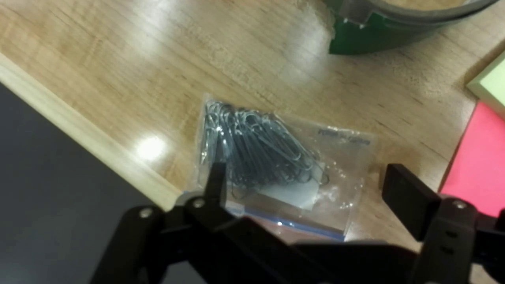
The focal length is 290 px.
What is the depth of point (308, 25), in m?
0.164
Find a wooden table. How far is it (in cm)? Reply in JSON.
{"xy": [130, 71], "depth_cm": 19.2}
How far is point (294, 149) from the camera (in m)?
0.175
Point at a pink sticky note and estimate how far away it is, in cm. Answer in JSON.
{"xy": [481, 157], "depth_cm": 15.5}
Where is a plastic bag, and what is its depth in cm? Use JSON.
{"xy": [337, 169], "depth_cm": 17.3}
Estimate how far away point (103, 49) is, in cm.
19.4
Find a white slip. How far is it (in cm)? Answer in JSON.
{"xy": [294, 195], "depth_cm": 18.0}
